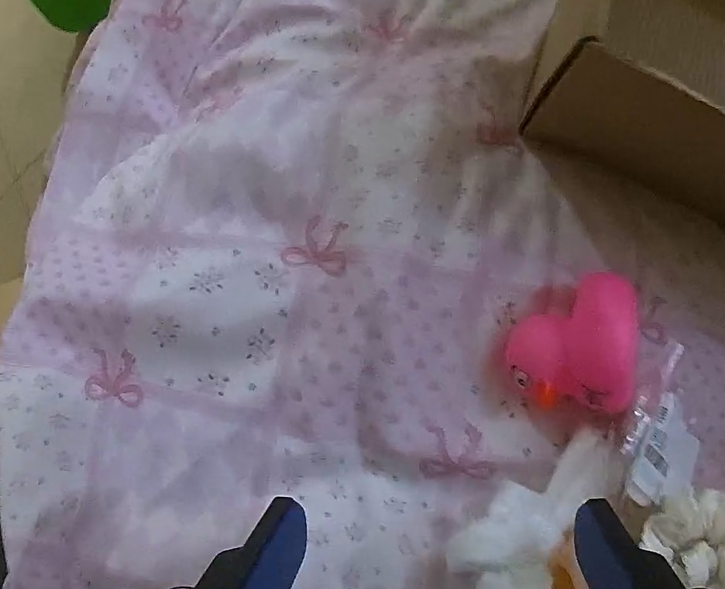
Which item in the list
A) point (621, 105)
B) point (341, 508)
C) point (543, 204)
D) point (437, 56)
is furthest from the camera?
point (437, 56)

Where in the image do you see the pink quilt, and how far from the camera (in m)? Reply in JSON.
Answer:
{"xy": [260, 269], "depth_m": 0.168}

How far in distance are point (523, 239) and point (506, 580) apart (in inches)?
4.61

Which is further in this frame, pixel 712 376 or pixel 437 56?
pixel 437 56

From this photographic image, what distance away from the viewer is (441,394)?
154 mm

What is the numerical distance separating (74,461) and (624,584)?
171mm

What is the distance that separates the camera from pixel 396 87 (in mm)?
182

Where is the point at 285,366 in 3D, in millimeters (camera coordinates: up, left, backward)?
(-24, 26, -160)

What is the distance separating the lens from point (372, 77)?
0.190 meters

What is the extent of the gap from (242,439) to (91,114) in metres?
0.179

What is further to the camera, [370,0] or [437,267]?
[370,0]

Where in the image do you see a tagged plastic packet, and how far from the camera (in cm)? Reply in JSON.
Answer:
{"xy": [659, 447], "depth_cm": 12.5}

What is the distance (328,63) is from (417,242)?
0.321 ft

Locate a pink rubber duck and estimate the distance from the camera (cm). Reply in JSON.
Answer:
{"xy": [578, 346], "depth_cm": 12.8}

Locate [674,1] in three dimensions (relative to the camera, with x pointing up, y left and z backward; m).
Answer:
(0.163, -0.148, -0.174)

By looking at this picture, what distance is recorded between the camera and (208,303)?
16.3 centimetres

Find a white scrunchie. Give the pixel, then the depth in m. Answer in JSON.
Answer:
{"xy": [709, 532], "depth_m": 0.117}

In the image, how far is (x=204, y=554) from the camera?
136 millimetres

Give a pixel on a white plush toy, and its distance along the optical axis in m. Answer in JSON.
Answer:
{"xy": [523, 548], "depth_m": 0.113}

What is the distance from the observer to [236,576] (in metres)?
0.076

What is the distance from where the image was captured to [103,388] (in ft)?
0.522

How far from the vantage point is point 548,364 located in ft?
0.439
